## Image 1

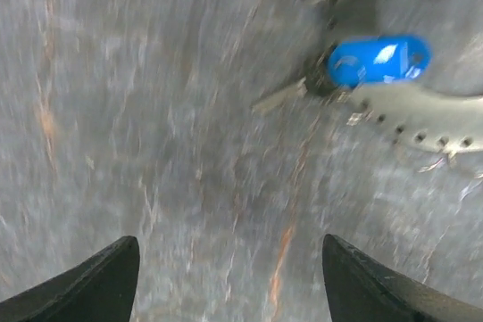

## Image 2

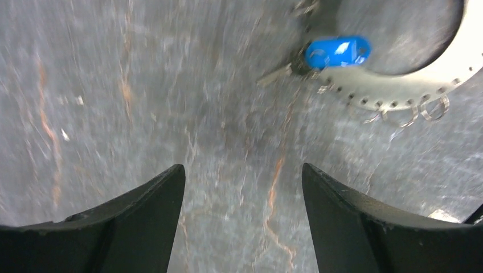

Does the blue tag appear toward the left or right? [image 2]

Right.

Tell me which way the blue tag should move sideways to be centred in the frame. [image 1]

Left.

